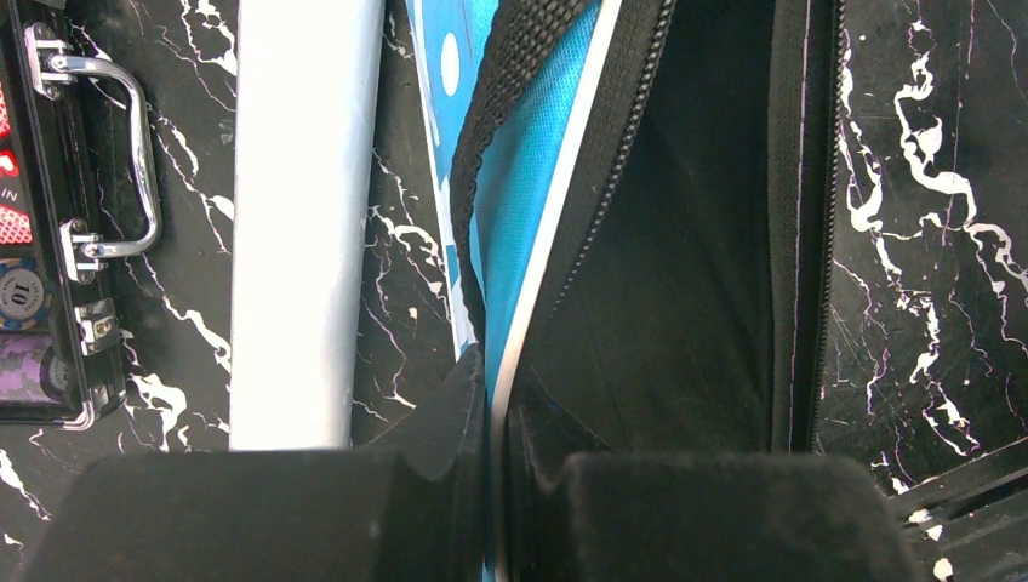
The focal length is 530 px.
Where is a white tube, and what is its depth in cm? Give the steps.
Pixel: (308, 60)
Edge pixels: (234, 222), (362, 226)
Span in pixels = √((362 − 234)² + (226 − 222)²) = 128 px
Actual span ≈ 6.1 cm
Distance = focal length × actual span ÷ span in pixels = 530 × 6.1 ÷ 128 = 25.3 cm
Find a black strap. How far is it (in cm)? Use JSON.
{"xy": [523, 43], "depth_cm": 9.0}
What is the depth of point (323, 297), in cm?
27.1
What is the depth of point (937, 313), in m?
0.308
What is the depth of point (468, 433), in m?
0.085
